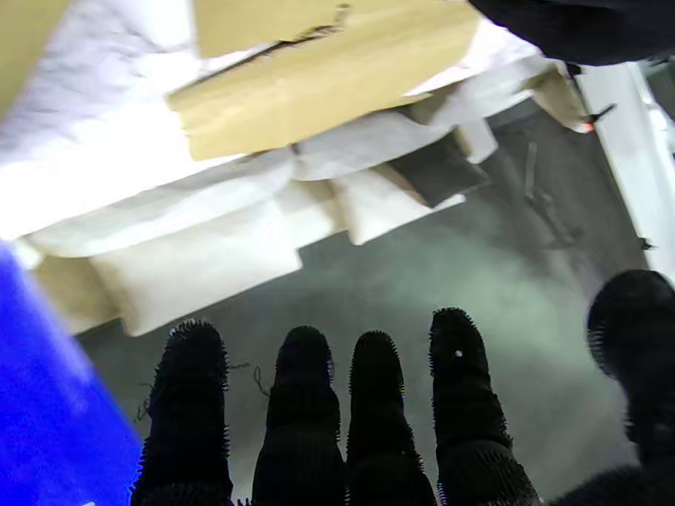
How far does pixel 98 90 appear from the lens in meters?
0.28

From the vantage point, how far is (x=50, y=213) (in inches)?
17.00

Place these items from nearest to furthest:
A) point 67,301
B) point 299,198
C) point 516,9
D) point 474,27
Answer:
point 516,9, point 474,27, point 67,301, point 299,198

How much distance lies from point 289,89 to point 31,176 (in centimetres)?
22.6

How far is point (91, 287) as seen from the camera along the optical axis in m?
0.69

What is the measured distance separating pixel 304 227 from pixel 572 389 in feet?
2.43

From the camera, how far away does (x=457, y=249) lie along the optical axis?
919 millimetres

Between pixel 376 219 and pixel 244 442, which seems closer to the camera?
pixel 244 442

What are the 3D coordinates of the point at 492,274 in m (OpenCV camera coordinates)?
(0.371, 0.051, 0.937)

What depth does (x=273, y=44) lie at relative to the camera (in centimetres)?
31.6

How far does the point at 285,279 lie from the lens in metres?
0.80

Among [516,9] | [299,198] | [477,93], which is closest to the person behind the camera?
[516,9]

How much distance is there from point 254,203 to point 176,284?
199mm

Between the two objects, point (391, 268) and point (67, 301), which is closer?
point (67, 301)

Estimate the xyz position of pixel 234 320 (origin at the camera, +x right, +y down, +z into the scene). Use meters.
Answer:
(-0.182, 0.122, 0.751)

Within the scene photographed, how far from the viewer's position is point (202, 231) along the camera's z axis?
76.1cm

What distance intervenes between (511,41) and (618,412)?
92.5 cm

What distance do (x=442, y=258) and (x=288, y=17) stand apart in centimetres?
69.7

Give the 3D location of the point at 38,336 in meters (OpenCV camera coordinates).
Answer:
(-0.133, 0.037, 0.195)

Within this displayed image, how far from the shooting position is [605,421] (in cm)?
92.5

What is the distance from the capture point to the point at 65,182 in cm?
38.2

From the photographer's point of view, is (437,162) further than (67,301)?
Yes

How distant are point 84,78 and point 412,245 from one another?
2.319 ft
